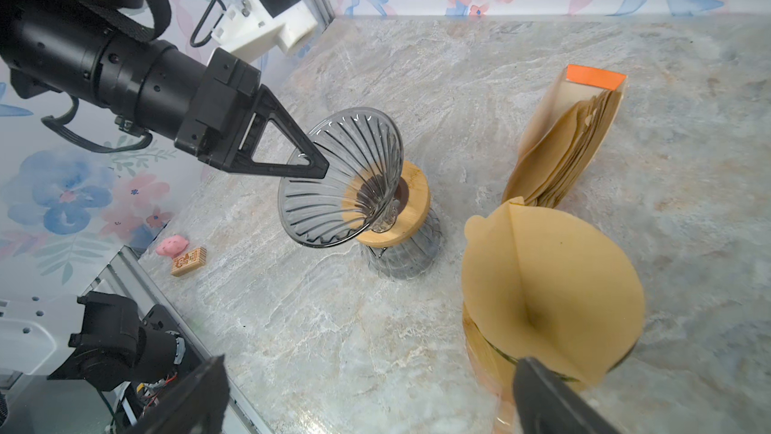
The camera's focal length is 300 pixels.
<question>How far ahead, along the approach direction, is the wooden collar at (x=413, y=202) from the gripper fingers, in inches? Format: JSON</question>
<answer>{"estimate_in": 8.6}</answer>
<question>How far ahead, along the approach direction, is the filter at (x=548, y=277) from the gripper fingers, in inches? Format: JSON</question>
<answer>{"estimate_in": 4.2}</answer>
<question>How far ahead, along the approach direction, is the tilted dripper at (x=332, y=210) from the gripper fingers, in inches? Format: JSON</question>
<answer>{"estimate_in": 7.0}</answer>
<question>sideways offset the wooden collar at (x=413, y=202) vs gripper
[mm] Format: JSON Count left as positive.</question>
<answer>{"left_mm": -46}</answer>
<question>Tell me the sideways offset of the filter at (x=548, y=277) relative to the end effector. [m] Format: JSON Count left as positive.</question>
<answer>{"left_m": -0.127}</answer>
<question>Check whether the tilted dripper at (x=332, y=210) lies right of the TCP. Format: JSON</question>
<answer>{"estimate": false}</answer>
